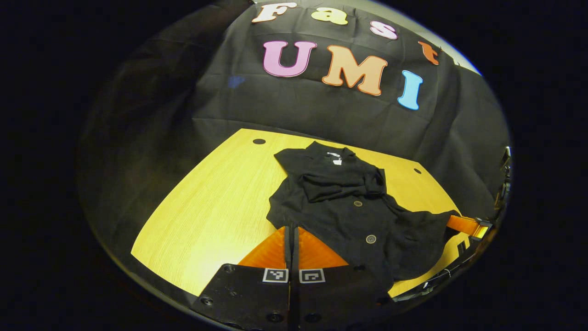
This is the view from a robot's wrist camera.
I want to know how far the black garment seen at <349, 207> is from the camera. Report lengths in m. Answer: Roughly 0.277 metres.
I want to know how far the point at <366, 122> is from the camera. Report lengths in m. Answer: Roughly 0.704 metres.
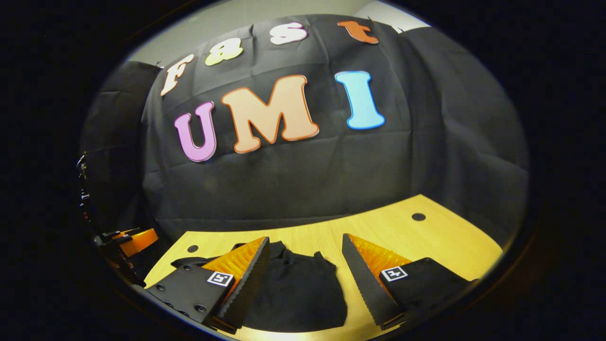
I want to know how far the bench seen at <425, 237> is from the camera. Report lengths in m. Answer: Roughly 0.321 metres.
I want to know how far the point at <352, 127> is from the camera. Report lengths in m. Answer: Roughly 0.559 metres.
